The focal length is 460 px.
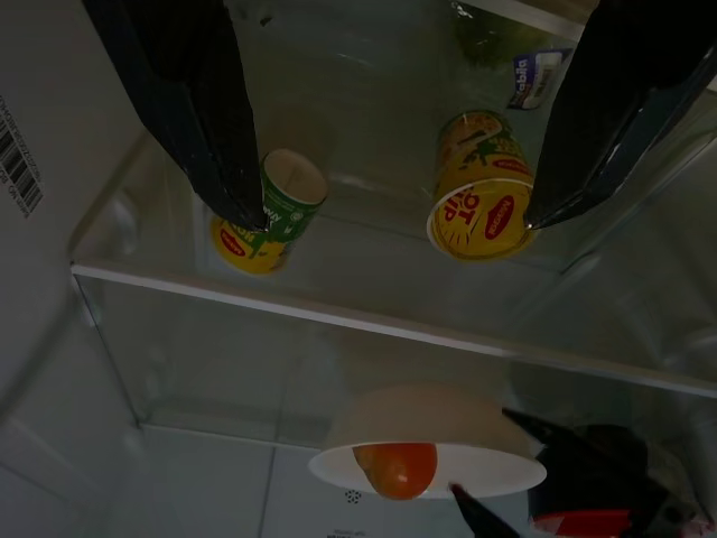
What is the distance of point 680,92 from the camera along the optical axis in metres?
0.06

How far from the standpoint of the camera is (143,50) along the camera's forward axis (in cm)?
6.2

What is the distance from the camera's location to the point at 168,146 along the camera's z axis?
0.250 ft

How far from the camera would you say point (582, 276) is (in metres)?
0.50

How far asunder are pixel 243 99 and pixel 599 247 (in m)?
0.48

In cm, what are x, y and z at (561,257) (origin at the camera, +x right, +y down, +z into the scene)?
(22.7, -0.7, 50.8)

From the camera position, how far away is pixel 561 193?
0.291 feet

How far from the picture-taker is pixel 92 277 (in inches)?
8.96

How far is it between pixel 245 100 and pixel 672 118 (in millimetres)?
73

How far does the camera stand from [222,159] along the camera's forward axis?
79mm

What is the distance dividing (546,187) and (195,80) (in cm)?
7.2

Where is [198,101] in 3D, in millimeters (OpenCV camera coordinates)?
(-25, -25, 69)

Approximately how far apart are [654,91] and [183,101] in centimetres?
6.9

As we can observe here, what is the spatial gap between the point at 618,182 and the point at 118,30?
0.08m

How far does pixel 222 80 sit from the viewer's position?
0.251ft

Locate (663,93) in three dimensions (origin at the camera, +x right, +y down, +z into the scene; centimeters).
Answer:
(4.3, -2.4, 6.5)

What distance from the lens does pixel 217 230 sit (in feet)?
1.23
